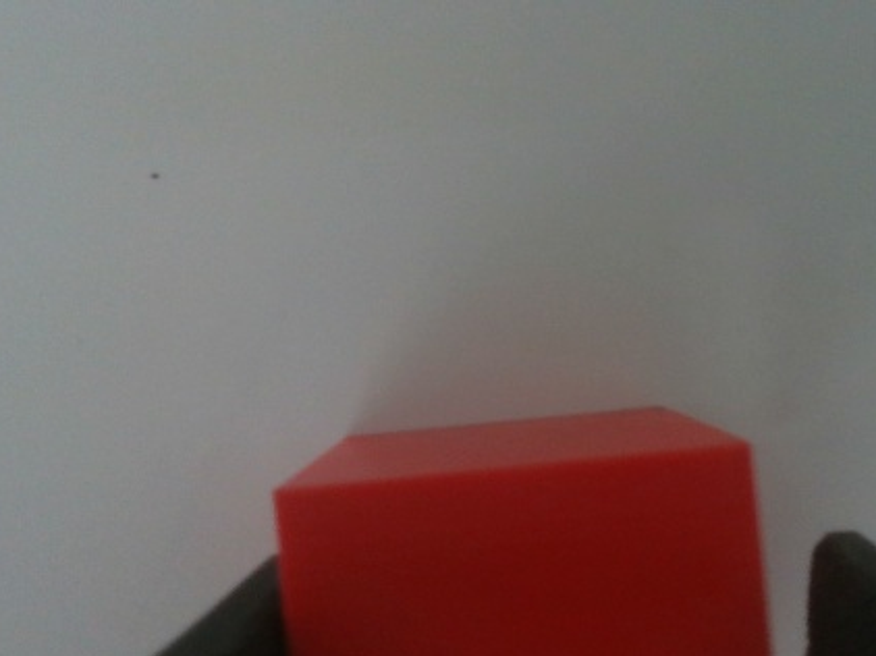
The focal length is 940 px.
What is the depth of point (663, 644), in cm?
10.3
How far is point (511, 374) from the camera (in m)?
0.159
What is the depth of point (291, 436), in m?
0.157
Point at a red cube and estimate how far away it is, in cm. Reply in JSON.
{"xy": [526, 605], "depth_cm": 10.3}
